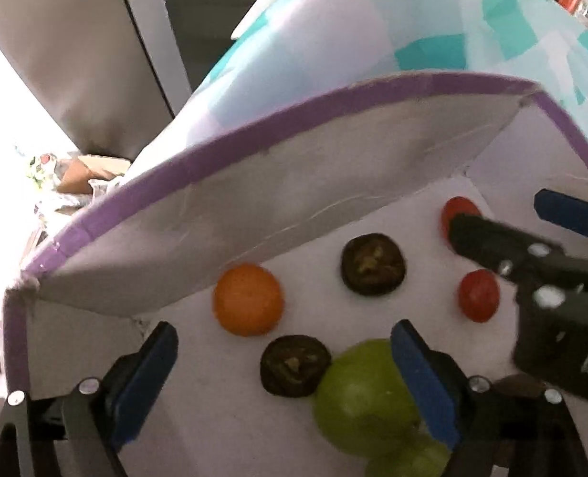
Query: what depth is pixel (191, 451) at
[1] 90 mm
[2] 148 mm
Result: 2
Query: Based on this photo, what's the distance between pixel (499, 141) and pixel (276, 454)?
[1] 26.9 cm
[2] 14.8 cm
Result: 1
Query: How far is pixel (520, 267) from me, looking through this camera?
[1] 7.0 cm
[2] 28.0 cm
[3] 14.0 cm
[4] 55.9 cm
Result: 1
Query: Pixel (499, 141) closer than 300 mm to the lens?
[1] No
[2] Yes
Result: 2
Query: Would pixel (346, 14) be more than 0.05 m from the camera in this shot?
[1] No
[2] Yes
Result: 2
